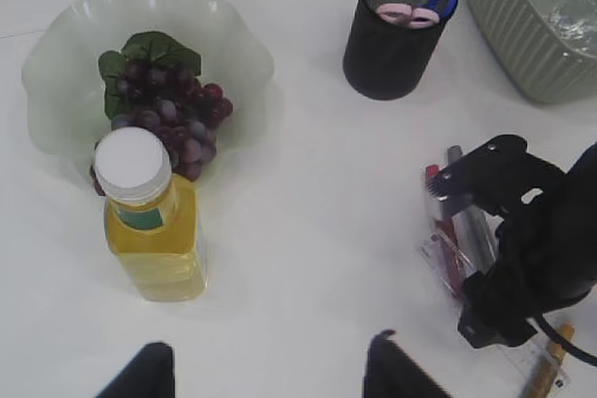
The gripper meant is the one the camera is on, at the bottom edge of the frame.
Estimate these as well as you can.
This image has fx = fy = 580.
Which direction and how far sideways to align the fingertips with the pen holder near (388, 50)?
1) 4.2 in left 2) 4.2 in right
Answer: 2) 4.2 in right
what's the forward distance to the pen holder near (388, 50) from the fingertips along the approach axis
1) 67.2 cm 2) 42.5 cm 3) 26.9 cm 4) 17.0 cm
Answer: 2) 42.5 cm
